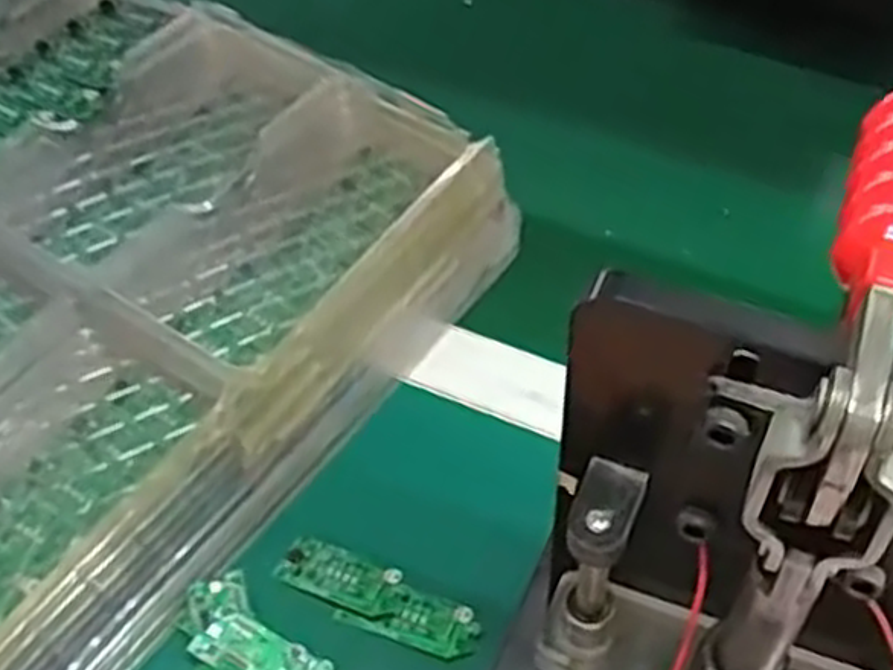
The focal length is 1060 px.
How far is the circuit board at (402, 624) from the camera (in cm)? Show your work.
Endpoints: (341, 612), (465, 657)
Physical size ≈ 5.5 cm
Size in pixels = √((465 − 341)² + (657 − 612)²) = 132 px
Distance = focal length × physical size / size in pixels = 1060 × 5.5 / 132 = 44.2 cm
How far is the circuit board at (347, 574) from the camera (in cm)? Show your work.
Endpoints: (285, 555), (397, 600)
Physical size ≈ 5.1 cm
Size in pixels = √((397 − 285)² + (600 − 555)²) = 121 px
Distance = focal length × physical size / size in pixels = 1060 × 5.1 / 121 = 44.7 cm
